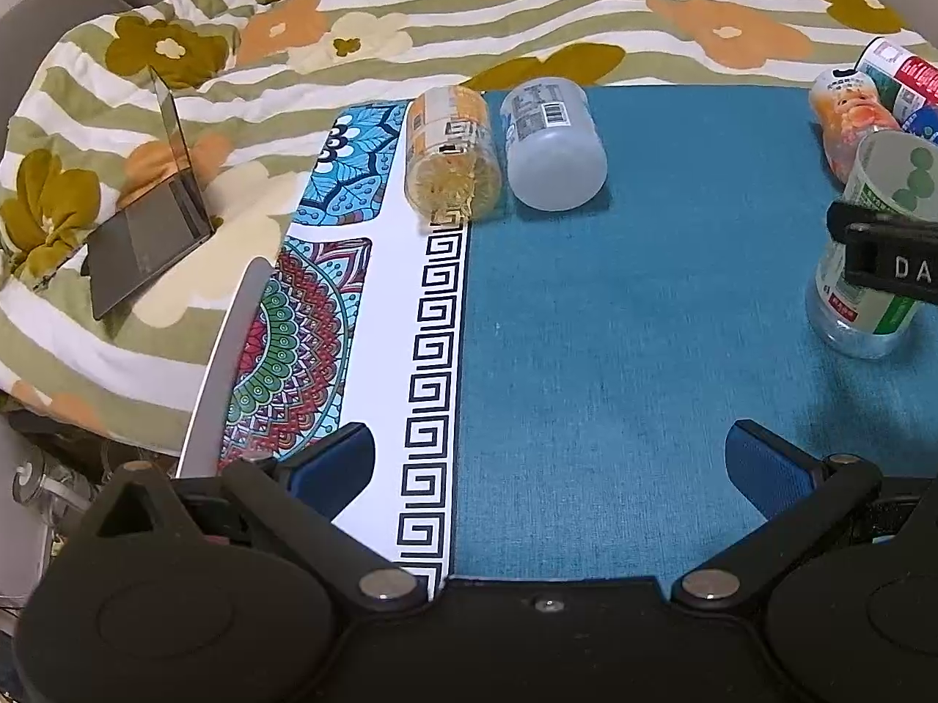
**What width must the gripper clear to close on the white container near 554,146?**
0.056m

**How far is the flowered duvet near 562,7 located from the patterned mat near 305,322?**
0.784m

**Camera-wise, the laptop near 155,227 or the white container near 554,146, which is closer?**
the white container

